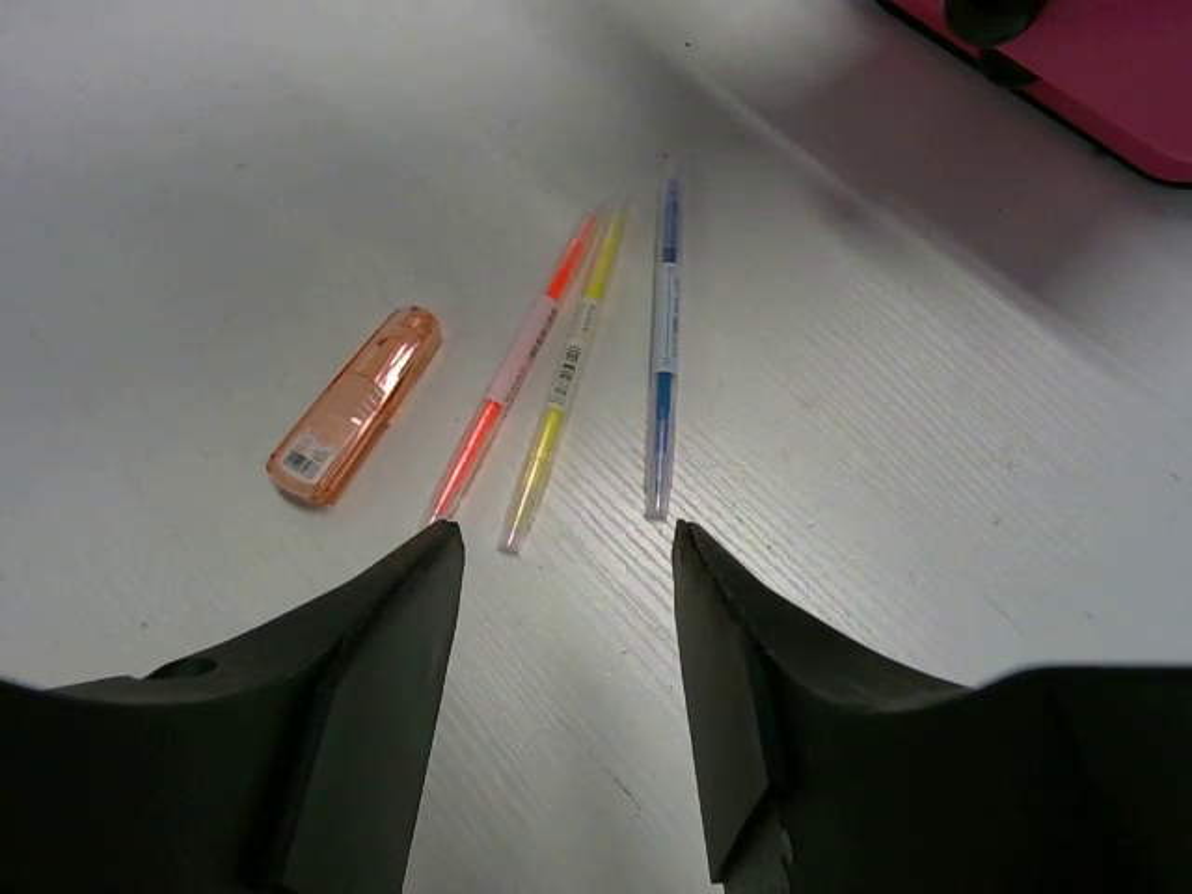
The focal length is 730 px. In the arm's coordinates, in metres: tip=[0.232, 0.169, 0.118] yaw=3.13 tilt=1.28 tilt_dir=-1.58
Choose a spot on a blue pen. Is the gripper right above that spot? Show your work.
Blue pen: pixel (663, 352)
Spot straight below the gripper: (585, 627)
Error right in the image: about 0.029 m
Error up in the image: about 0.099 m
Image right, in the arm's axes = (cos(yaw), sin(yaw)) = (cos(3.13), sin(3.13)) = (-1.000, 0.012)
Image up, in the arm's axes = (-sin(yaw), cos(yaw)) = (-0.012, -1.000)
Move = error right * image right + error up * image up = 0.029 * (-1.000, 0.012) + 0.099 * (-0.012, -1.000) = (-0.030, -0.099) m
Goal = tip + move = (0.232, 0.169) + (-0.030, -0.099) = (0.202, 0.070) m
Distance to move = sqrt((-0.030)^2 + (-0.099)^2) = 0.103 m
Lined up (within 0.02 m)? 0.103 >= 0.02, so no
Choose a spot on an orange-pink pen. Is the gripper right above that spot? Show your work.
Orange-pink pen: pixel (511, 373)
Spot straight below the gripper: (585, 627)
Error right in the image: about -0.028 m
Error up in the image: about 0.092 m
Image right, in the arm's axes = (cos(yaw), sin(yaw)) = (cos(3.13), sin(3.13)) = (-1.000, 0.012)
Image up, in the arm's axes = (-sin(yaw), cos(yaw)) = (-0.012, -1.000)
Move = error right * image right + error up * image up = -0.028 * (-1.000, 0.012) + 0.092 * (-0.012, -1.000) = (0.027, -0.092) m
Goal = tip + move = (0.232, 0.169) + (0.027, -0.092) = (0.259, 0.077) m
Distance to move = sqrt(0.027^2 + (-0.092)^2) = 0.096 m
Lined up (within 0.02 m)? 0.096 >= 0.02, so no
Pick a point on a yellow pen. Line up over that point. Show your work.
Yellow pen: pixel (535, 474)
Spot straight below the gripper: (585, 627)
Error right in the image: about -0.019 m
Error up in the image: about 0.053 m
Image right, in the arm's axes = (cos(yaw), sin(yaw)) = (cos(3.13), sin(3.13)) = (-1.000, 0.012)
Image up, in the arm's axes = (-sin(yaw), cos(yaw)) = (-0.012, -1.000)
Move = error right * image right + error up * image up = -0.019 * (-1.000, 0.012) + 0.053 * (-0.012, -1.000) = (0.018, -0.053) m
Goal = tip + move = (0.232, 0.169) + (0.018, -0.053) = (0.250, 0.116) m
Distance to move = sqrt(0.018^2 + (-0.053)^2) = 0.056 m
Lined up before the move (within 0.02 m)? 0.056 >= 0.02, so no
